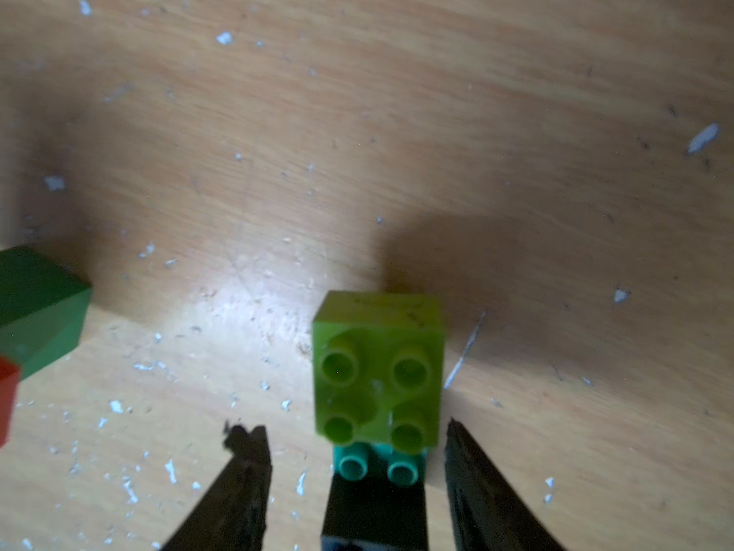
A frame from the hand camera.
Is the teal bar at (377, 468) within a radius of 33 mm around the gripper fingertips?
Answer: yes
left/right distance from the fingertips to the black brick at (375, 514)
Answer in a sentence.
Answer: Taken left-right from the claw, the black brick at (375, 514) is located 7 mm to the right.
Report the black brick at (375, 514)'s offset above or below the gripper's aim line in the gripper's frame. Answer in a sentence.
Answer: Relative to where the jaws point in the wrist view, the black brick at (375, 514) is 21 mm down.
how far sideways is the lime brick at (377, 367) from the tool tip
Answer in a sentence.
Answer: The lateral move that lines the hand up with the lime brick at (377, 367) is 6 mm to the right.
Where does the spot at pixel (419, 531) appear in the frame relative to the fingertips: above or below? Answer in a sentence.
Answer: In the frame, the spot at pixel (419, 531) is below the fingertips.
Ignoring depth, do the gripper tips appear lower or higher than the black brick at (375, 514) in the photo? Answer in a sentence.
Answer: In the photo, the gripper tips appear higher than the black brick at (375, 514).
